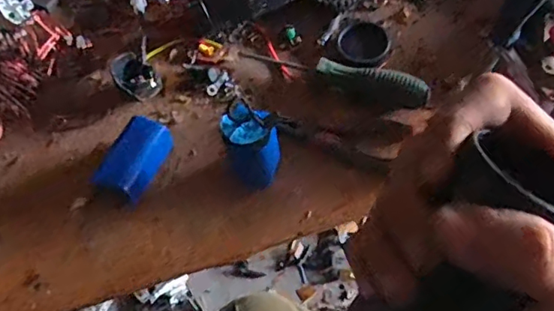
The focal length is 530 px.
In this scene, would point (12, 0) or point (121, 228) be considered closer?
point (121, 228)

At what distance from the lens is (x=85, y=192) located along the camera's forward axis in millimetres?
479

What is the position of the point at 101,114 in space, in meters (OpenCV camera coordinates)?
(-0.166, -0.040, 0.520)

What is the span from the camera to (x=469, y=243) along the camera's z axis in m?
0.151

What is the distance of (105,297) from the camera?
1.448ft

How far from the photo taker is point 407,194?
17.6 cm

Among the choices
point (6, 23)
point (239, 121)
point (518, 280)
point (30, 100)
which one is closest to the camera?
point (518, 280)

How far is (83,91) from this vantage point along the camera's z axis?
0.529m

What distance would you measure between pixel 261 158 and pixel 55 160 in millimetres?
198

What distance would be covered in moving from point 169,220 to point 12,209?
0.136 m

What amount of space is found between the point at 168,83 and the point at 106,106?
0.201ft

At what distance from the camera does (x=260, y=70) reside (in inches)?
21.08

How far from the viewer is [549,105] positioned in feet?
1.321

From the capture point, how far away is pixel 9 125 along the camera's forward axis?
51.1 cm

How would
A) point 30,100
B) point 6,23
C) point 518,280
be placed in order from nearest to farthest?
point 518,280 < point 30,100 < point 6,23

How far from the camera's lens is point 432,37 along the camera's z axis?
0.549 m

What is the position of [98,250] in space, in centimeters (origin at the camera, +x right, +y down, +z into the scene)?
(-14.6, 7.9, 45.4)

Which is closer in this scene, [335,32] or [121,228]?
[121,228]

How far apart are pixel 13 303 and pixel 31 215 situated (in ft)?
0.246

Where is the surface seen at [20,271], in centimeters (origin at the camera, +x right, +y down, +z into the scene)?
(-20.5, 9.4, 44.8)

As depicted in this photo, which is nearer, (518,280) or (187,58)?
(518,280)

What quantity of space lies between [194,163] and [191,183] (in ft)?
0.062

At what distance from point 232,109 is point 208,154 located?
0.083 m
